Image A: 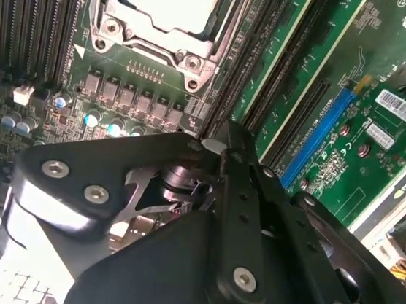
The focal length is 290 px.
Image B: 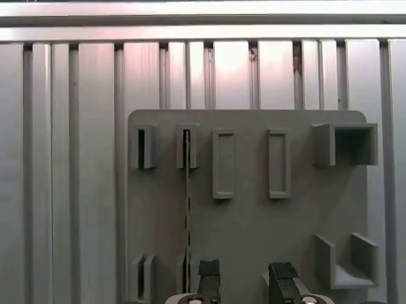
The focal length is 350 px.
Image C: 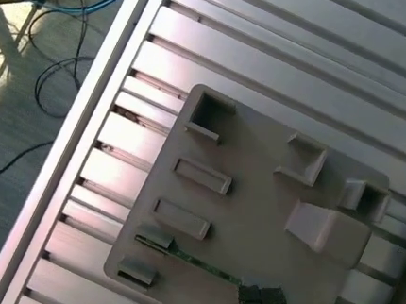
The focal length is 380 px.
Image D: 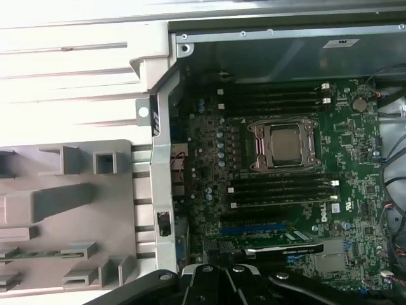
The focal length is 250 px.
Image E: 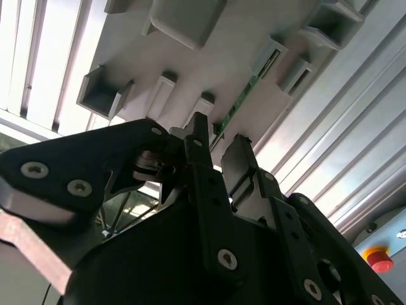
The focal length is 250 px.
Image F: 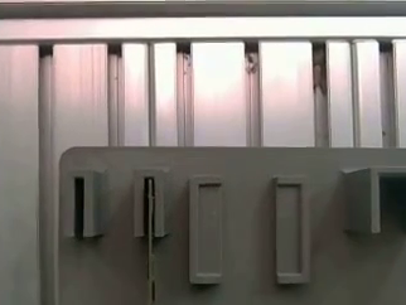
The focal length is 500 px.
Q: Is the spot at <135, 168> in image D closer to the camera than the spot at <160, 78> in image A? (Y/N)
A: N.
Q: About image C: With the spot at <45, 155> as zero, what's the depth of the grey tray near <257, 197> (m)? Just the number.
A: -0.885
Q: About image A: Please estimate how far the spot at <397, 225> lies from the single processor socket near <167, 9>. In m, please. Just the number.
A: 0.229
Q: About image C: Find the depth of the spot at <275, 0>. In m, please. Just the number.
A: 0.378
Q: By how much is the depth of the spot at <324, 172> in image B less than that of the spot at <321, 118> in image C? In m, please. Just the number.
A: 0.070
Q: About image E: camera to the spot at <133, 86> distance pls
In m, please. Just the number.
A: 0.277
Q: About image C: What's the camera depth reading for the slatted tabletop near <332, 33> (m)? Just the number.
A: 0.372
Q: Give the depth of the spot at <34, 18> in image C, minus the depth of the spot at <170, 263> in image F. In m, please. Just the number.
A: 0.999
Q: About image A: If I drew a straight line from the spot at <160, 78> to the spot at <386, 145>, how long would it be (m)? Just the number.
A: 0.124
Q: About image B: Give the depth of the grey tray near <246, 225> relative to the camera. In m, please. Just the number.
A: 0.300
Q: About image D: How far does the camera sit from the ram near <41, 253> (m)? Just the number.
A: 0.350
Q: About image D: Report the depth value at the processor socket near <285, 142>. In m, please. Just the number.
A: 0.354
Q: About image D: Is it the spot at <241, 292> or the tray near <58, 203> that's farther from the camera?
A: tray near <58, 203>
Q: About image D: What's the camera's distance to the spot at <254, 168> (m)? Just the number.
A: 0.357
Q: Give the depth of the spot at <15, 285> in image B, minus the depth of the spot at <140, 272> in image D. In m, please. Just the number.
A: -0.058
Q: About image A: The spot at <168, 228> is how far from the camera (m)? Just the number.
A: 0.081
